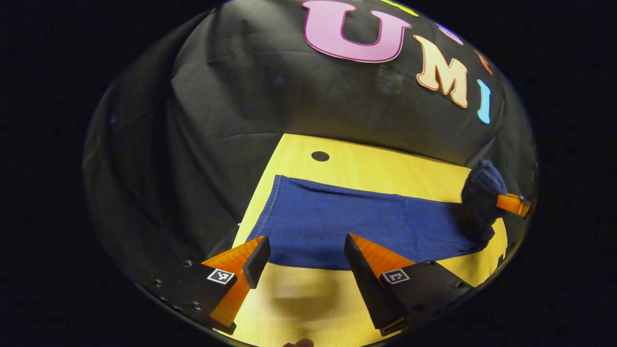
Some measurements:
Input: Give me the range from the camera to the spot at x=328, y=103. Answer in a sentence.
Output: The range from the camera to the spot at x=328, y=103 is 40.6 centimetres.
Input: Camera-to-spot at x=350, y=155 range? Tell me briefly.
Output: The depth of the spot at x=350, y=155 is 46.0 centimetres.
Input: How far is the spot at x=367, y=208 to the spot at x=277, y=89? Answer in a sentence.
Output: As the crow flies, the spot at x=367, y=208 to the spot at x=277, y=89 is 42.6 centimetres.
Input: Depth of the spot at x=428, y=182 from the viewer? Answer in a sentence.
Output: The z-distance from the camera to the spot at x=428, y=182 is 38.3 centimetres.
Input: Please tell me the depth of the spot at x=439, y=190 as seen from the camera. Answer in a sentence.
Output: The spot at x=439, y=190 has a depth from the camera of 35.7 centimetres.
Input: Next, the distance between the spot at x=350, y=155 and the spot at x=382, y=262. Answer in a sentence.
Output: distance from the spot at x=350, y=155 to the spot at x=382, y=262 is roughly 41.2 centimetres
